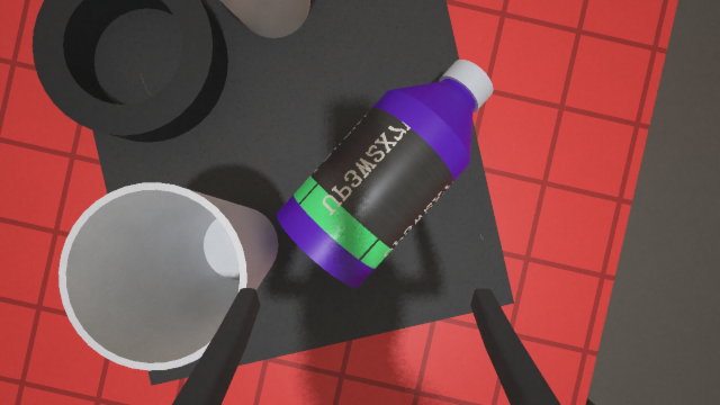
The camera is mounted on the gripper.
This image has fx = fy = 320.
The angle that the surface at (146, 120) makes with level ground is 0°.
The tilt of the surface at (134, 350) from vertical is 7°.
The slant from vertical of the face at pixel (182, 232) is 7°.
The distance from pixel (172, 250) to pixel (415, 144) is 15.7 cm.
